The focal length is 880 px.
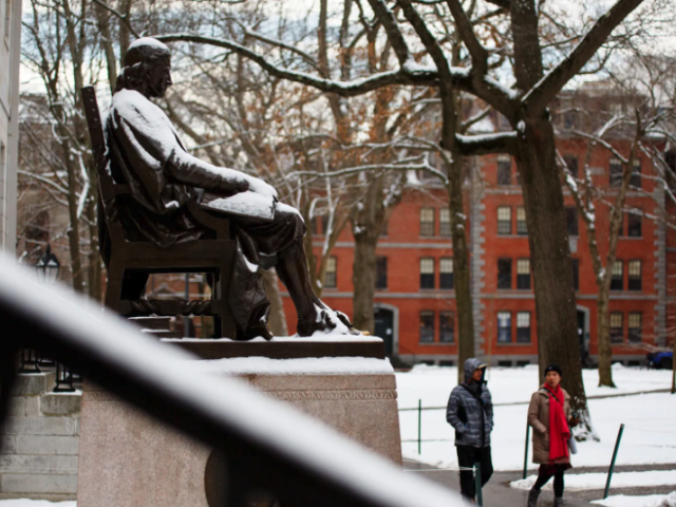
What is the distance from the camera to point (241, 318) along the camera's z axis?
6.11 meters

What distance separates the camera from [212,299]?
6301 millimetres

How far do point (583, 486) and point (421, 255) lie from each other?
44252 millimetres

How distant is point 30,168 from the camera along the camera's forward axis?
34875 millimetres

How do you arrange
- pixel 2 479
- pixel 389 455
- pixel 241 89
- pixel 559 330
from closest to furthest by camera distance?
pixel 389 455 < pixel 2 479 < pixel 559 330 < pixel 241 89

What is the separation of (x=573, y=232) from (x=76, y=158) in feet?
113

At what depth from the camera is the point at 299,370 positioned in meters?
5.86

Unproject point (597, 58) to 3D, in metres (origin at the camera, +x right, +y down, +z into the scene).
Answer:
(6.23, -4.68, 21.11)

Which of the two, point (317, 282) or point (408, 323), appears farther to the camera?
point (408, 323)

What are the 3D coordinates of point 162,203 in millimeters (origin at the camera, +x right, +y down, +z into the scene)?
(-1231, -351, 6148)

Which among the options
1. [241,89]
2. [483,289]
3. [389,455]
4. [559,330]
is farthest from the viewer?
[483,289]

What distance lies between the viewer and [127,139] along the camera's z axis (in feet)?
20.3

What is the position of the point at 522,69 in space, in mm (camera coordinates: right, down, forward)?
(3298, -3298, 15719)

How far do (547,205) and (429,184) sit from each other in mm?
36197

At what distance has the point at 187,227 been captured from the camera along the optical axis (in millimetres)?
6270

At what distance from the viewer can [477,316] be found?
5416 cm

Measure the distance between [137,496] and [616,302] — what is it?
5284cm

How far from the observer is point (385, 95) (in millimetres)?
23672

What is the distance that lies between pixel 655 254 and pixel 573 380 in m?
42.9

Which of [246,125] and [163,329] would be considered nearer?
[163,329]

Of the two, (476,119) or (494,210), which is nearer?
(476,119)

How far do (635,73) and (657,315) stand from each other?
3078cm

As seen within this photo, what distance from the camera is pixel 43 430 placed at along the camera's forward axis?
411 inches
